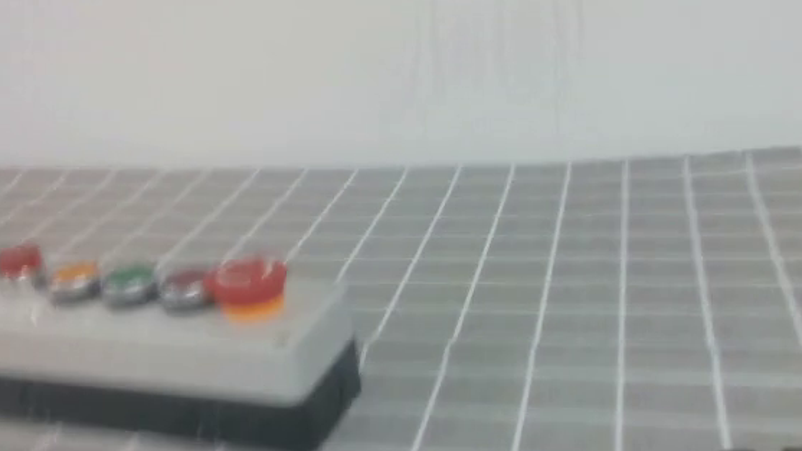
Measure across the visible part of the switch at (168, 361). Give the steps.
Actual size ≈ 8.4 cm
Edge pixels: (159, 431), (181, 264)
Size in pixels = √((181 - 159)² + (431 - 264)²) = 168 px
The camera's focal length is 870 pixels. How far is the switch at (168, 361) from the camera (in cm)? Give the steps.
Distance = focal length · actual size / size in pixels = 870 · 8.4 / 168 = 43.5 cm
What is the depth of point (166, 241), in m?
0.670
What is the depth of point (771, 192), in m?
0.656
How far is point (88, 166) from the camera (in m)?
0.846
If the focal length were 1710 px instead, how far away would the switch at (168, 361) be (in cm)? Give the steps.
Distance = focal length · actual size / size in pixels = 1710 · 8.4 / 168 = 85.5 cm
